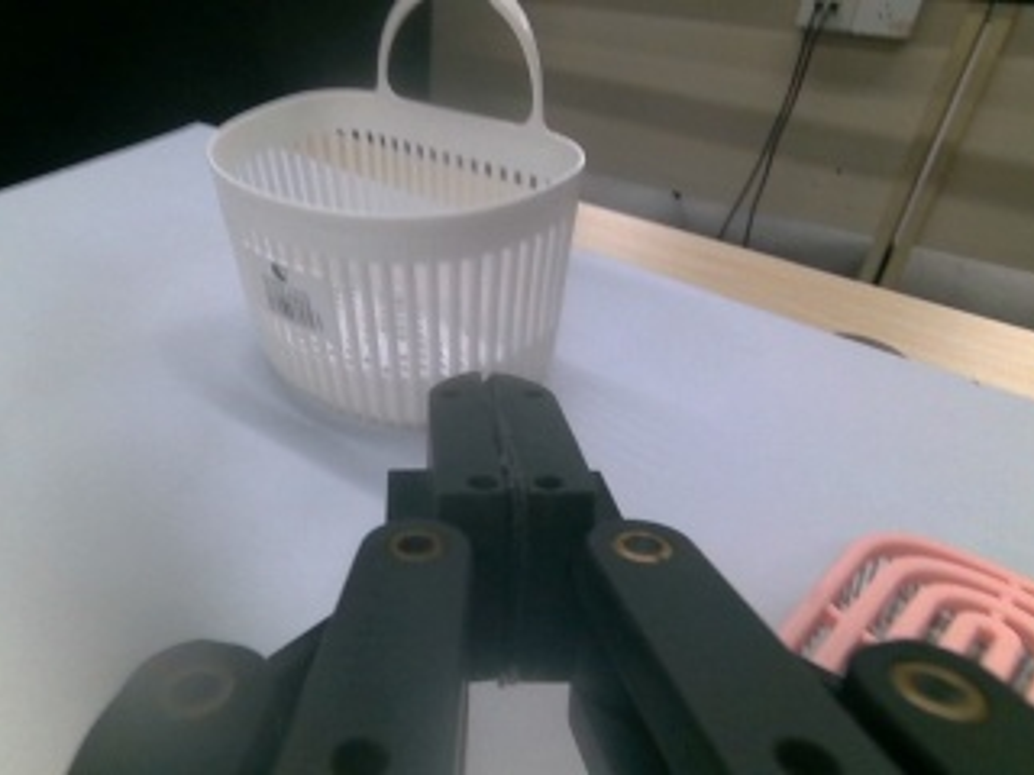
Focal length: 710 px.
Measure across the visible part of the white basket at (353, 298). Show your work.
Real size: about 14.4 cm
Opposite edges: (241, 272), (581, 149)
Size in the image = sqrt((581 - 241)^2 + (272 - 149)^2) = 362 px
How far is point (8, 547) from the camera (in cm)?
25.8
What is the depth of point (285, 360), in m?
0.306
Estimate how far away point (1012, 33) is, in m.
1.037
